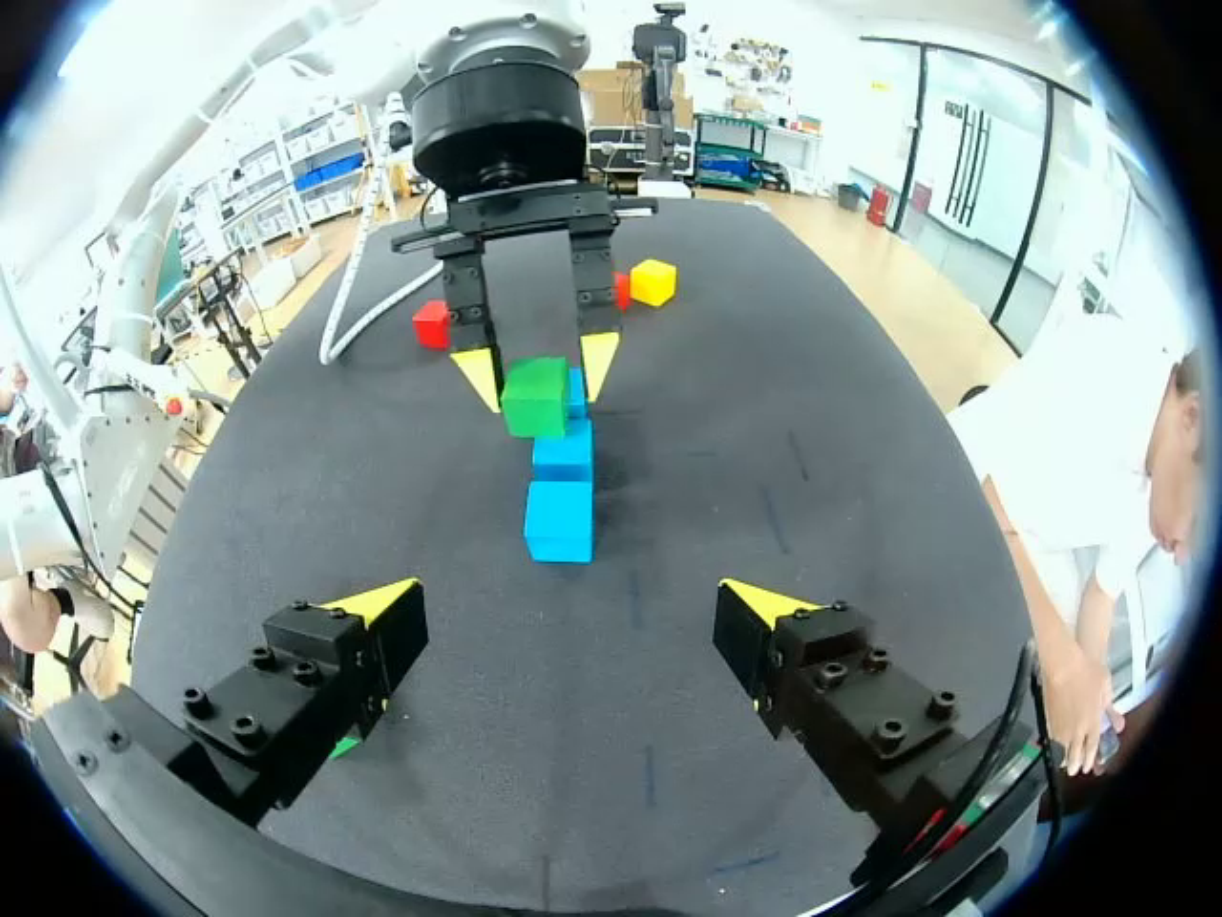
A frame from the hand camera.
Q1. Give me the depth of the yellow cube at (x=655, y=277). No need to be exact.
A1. 33 cm.

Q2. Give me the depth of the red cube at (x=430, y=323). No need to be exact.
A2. 30 cm.

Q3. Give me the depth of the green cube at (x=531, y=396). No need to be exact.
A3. 19 cm.

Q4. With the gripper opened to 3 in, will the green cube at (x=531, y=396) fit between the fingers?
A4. Yes.

